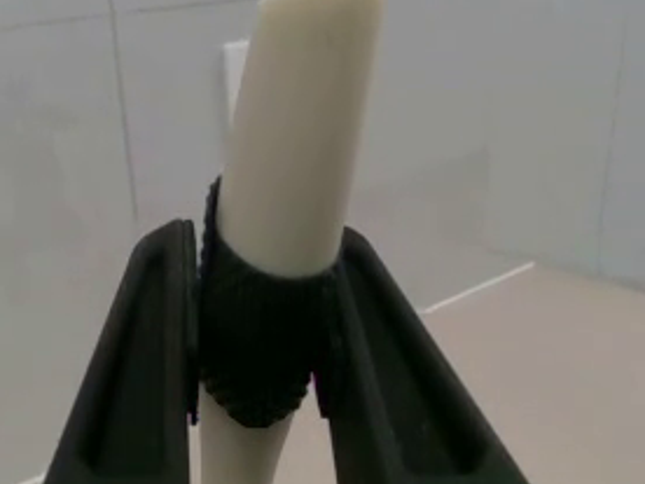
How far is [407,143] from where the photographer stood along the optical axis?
720mm

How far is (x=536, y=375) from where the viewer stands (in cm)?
68.6

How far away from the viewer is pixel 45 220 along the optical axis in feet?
1.650

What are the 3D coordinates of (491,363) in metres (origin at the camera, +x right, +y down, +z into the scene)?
(0.147, 0.108, 0.701)

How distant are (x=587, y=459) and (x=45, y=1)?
19.30 inches

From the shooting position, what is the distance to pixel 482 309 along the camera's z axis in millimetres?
792

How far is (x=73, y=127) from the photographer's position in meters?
0.499

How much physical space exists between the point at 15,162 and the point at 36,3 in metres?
0.100

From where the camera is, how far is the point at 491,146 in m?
0.802

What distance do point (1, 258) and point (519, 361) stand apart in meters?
0.454

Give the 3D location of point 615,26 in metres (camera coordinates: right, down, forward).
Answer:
(0.304, -0.225, 0.880)

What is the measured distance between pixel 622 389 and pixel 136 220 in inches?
16.47

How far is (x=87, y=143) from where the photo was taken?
20.03 inches

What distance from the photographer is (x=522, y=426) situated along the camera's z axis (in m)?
0.618

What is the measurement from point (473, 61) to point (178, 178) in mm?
326

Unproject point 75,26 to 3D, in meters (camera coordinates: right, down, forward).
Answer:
(-0.159, -0.139, 0.482)

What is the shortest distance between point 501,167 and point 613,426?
0.303 meters

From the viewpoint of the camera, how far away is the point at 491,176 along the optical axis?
816 millimetres
